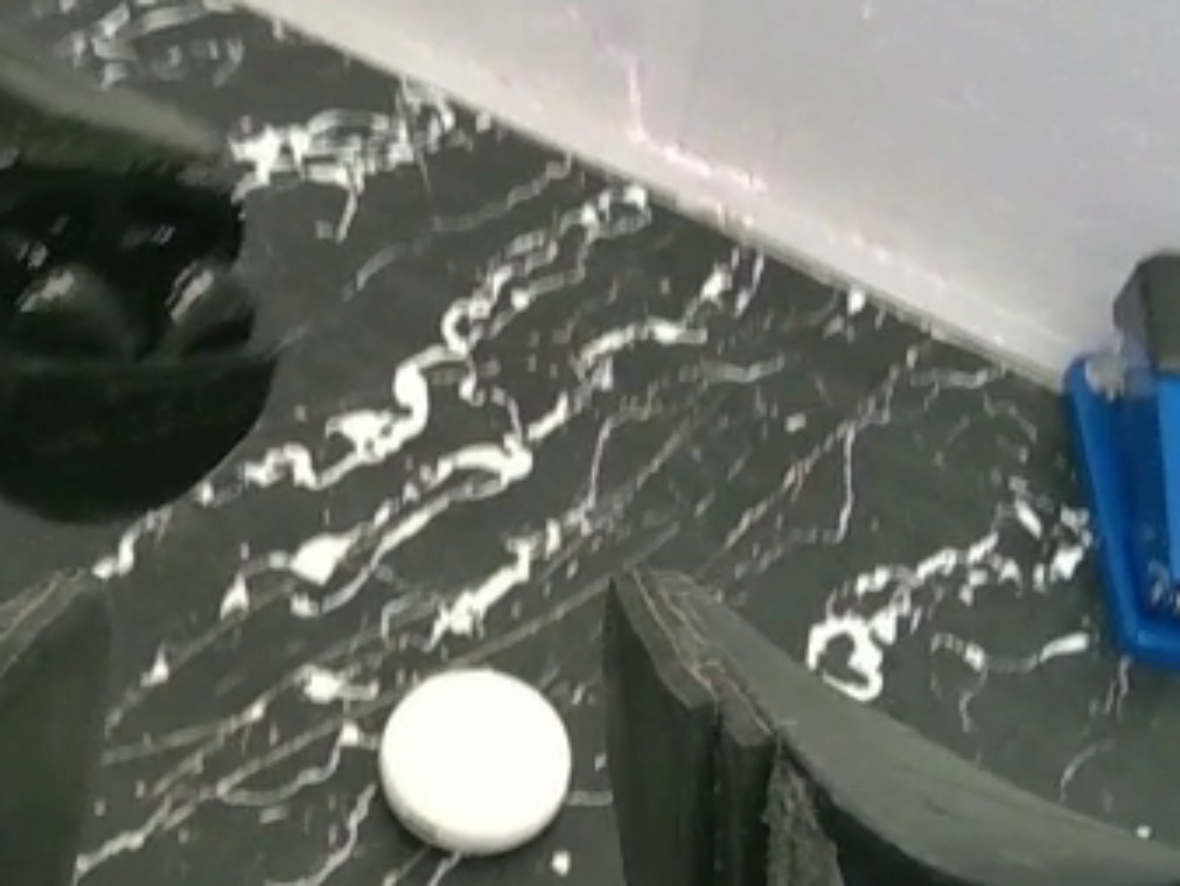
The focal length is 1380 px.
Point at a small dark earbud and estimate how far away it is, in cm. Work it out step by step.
Pixel: (211, 309)
Edges: (166, 311), (253, 311)
Size in pixels = 253 - 166 = 87 px
True size ≈ 1.3 cm
Distance = focal length × true size / size in pixels = 1380 × 1.3 / 87 = 20.6 cm
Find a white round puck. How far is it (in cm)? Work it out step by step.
Pixel: (477, 758)
Edges: (379, 761), (568, 761)
Size in pixels = 568 - 379 = 189 px
True size ≈ 4.8 cm
Distance = focal length × true size / size in pixels = 1380 × 4.8 / 189 = 35.0 cm
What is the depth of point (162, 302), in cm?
20.1
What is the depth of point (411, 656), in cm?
39.8
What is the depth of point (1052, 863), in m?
0.07
